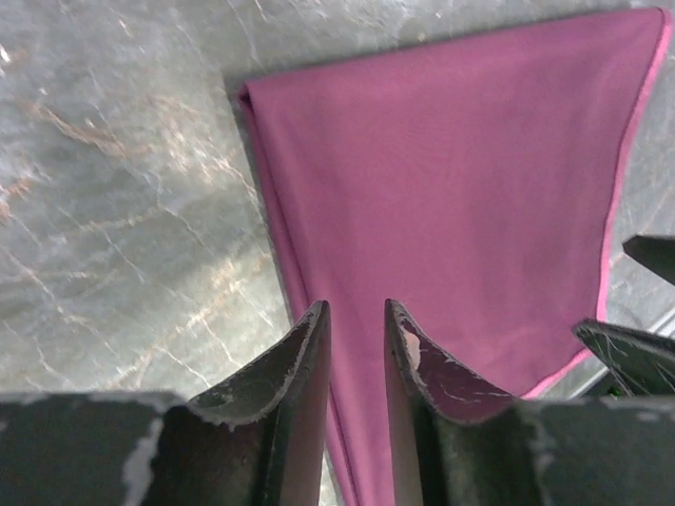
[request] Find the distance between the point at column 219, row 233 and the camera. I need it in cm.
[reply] It's about 16.1 centimeters away.
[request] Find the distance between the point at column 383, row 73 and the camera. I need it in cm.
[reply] It's about 17.0 centimeters away.
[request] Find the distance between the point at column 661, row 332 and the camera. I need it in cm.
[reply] It's about 47.9 centimeters away.
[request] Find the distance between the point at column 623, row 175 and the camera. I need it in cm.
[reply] It's about 30.8 centimeters away.
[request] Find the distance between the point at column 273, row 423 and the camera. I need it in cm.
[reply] It's about 6.5 centimeters away.
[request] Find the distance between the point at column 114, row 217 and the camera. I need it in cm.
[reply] It's about 14.1 centimeters away.
